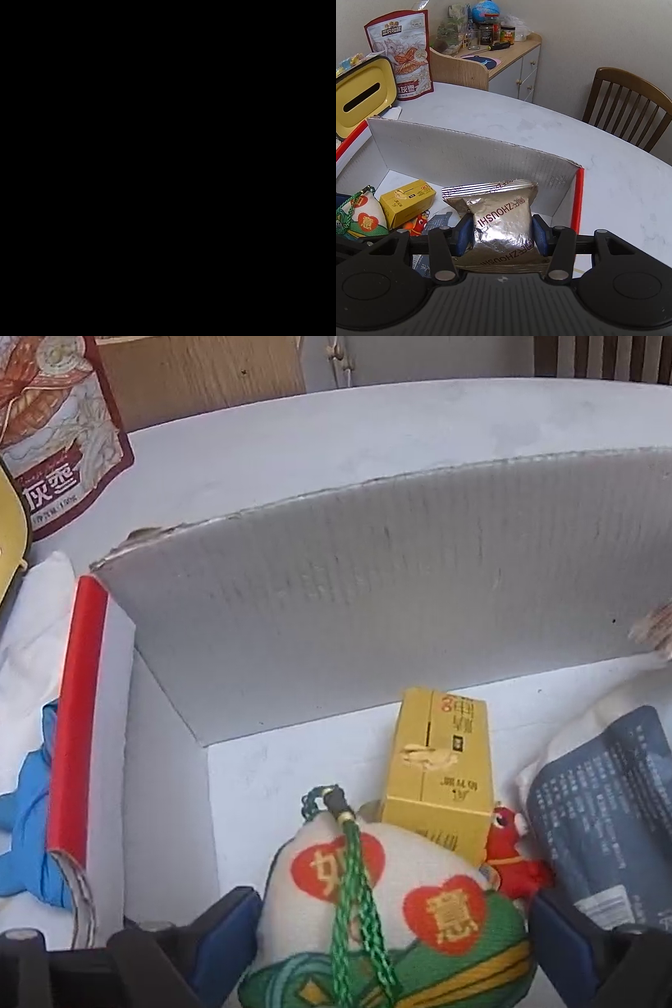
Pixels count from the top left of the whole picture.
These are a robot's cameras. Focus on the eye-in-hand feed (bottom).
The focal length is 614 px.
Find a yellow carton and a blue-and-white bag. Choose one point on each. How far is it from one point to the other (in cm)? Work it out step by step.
Yellow carton: at (440, 763), depth: about 18.0 cm
Blue-and-white bag: at (658, 829), depth: about 17.0 cm
Offset in the image plane: about 6.8 cm
Depth offset = 18.0 - 17.0 = 1.0 cm
Total distance = sqrt(offset in the image plane^2 + depth offset^2) = sqrt(6.8^2 + 1.0^2) = 6.9 cm
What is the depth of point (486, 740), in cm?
19.8
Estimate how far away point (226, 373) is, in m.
0.383
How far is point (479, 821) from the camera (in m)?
0.163
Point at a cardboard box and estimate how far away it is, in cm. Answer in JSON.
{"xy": [494, 542], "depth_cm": 19.1}
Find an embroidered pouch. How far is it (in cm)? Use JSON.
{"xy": [387, 935], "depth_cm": 13.0}
